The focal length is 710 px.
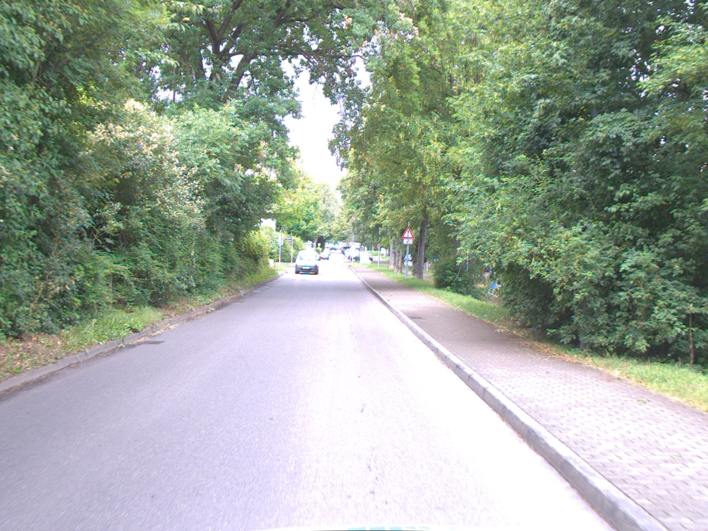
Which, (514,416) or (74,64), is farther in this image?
(74,64)

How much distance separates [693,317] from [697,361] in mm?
723

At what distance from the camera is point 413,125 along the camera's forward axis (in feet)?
99.3

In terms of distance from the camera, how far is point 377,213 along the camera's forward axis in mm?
60033

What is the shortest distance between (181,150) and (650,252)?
11579mm

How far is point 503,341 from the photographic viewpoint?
13.4 metres

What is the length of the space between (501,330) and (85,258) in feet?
27.5

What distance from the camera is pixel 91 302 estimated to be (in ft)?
43.0

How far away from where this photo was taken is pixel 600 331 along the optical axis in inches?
452

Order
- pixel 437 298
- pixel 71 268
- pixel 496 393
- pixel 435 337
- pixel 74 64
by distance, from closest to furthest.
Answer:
pixel 496 393 → pixel 74 64 → pixel 71 268 → pixel 435 337 → pixel 437 298

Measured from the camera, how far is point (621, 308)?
11.4 meters

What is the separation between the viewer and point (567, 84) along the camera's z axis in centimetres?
1085

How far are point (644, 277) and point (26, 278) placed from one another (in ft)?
29.0

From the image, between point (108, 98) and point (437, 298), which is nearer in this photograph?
point (108, 98)

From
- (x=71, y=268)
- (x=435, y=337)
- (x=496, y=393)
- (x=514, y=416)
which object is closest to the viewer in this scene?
(x=514, y=416)

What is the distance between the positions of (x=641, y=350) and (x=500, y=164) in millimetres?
4560

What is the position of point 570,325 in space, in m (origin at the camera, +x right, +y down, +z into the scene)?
(4.04, 1.05, 13.27)

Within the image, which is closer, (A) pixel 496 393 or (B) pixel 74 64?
(A) pixel 496 393

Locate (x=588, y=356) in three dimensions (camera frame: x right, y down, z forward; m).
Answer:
(3.77, 1.39, 11.43)

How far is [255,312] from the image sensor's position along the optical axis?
20837mm

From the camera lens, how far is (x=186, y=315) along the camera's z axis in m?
18.1

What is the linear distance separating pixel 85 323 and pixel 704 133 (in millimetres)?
10841

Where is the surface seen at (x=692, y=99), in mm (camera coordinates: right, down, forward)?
(5006, -2334, 10460)
